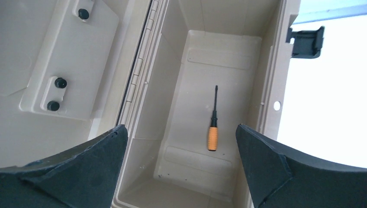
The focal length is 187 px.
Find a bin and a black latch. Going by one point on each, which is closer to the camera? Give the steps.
Bin: at (271, 82), depth ≈ 28.9 cm
Black latch: at (306, 41), depth ≈ 32.1 cm
Comparison: 28.9 < 32.1
Closer: bin
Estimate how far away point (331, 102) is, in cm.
41.8
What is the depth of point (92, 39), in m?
0.255
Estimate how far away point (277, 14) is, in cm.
32.4
